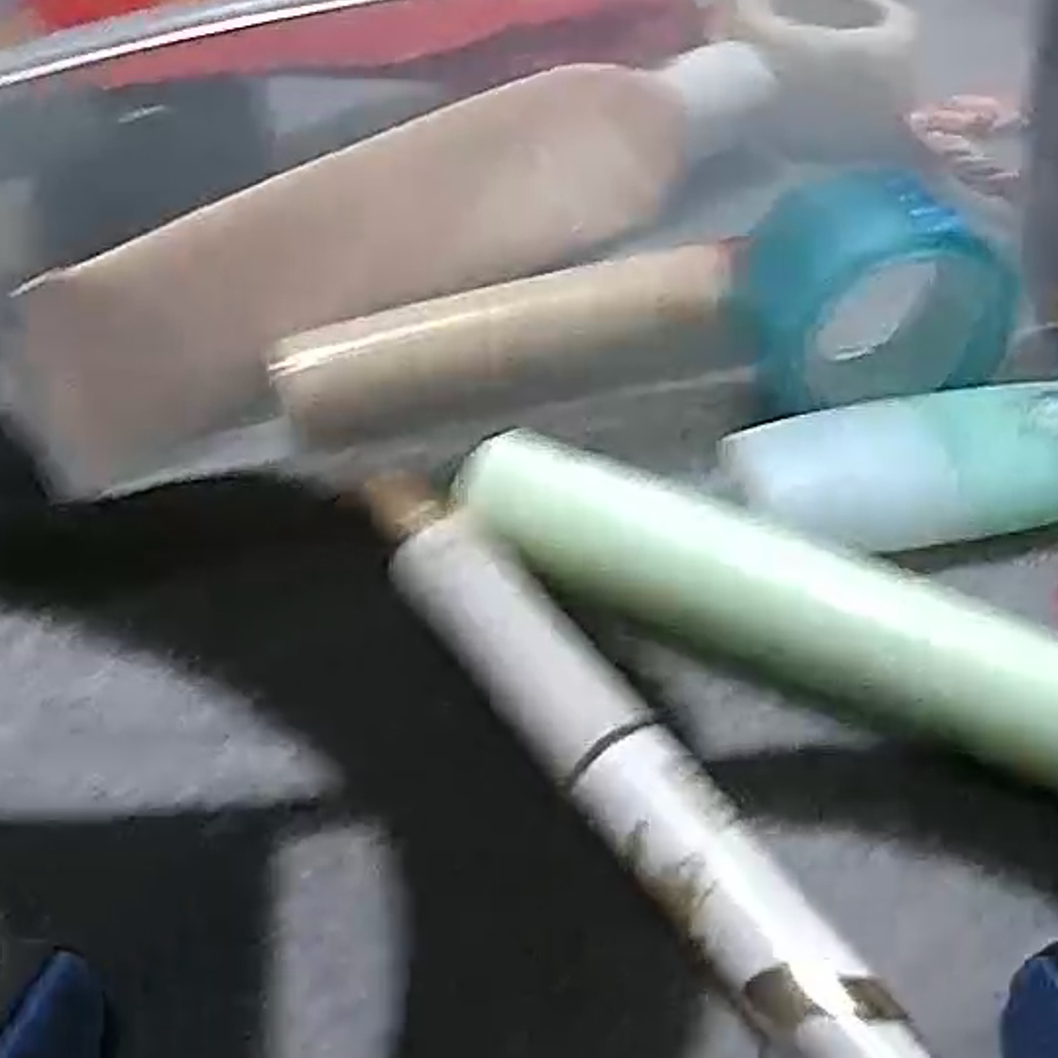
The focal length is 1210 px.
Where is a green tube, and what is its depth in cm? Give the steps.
Pixel: (710, 575)
Edges: (847, 707), (901, 571)
Apparent size = √((901 − 847)² + (707 − 571)²) = 146 px
Physical size ≈ 1.7 cm
Depth = focal length × physical size ÷ apparent size = 1210 × 1.7 ÷ 146 = 14.1 cm
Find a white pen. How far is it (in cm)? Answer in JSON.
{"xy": [579, 716], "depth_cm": 13.0}
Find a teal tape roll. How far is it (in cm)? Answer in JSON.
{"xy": [874, 292], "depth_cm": 15.1}
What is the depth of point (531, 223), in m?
0.15
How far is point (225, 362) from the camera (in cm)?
15.4
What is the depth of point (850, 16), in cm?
13.5
